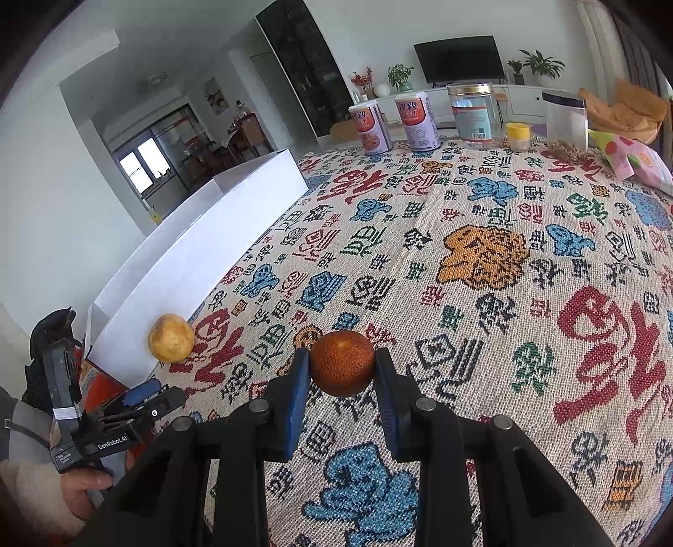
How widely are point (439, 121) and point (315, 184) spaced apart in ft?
8.26

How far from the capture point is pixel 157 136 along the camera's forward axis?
3.65m

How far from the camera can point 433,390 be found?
0.16m

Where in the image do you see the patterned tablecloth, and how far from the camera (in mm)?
(483, 253), 219 mm

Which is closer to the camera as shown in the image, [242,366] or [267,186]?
[242,366]

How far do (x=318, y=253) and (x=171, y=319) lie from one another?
0.675ft

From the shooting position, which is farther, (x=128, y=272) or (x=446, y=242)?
(x=128, y=272)

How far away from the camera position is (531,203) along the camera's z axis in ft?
0.77

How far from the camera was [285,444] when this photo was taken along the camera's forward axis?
6.4 centimetres

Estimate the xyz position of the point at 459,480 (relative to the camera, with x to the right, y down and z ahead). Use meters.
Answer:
(0.029, 0.046, 0.045)

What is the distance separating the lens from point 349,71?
2.25 m

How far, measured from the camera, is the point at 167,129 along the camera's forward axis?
3764 millimetres

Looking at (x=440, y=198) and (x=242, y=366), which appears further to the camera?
(x=440, y=198)

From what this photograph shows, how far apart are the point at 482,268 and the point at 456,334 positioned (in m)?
0.07

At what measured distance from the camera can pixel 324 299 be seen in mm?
261

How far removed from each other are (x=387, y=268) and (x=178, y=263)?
283 millimetres

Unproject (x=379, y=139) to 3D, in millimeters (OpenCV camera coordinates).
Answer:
(83, -320, 482)

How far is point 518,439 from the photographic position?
0.05 m
